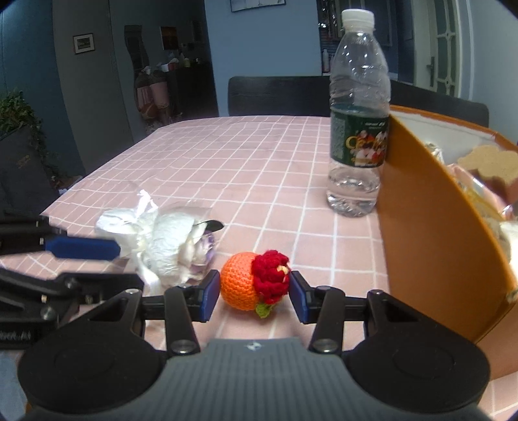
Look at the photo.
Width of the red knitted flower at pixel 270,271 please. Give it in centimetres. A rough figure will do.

2 centimetres

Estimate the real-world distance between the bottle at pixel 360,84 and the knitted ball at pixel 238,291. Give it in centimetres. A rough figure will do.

21 centimetres

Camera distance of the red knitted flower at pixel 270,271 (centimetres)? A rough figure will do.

14 centimetres

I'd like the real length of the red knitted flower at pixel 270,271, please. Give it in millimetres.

34 millimetres

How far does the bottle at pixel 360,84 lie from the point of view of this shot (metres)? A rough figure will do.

0.19 metres

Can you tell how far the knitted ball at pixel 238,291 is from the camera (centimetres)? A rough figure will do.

15 centimetres

